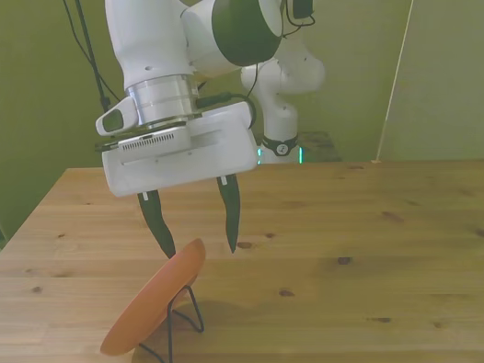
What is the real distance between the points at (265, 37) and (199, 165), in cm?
16.8
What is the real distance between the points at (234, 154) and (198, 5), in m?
0.20
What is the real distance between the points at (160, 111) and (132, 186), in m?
0.11
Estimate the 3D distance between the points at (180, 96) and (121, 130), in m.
0.08
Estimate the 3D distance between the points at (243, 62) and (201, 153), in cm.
12.6
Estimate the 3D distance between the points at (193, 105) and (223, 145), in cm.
5.9
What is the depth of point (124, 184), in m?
0.46
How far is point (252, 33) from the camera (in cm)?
40.9
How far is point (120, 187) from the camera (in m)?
0.47
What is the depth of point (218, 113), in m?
0.41
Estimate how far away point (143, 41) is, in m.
0.39
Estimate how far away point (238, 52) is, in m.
0.43
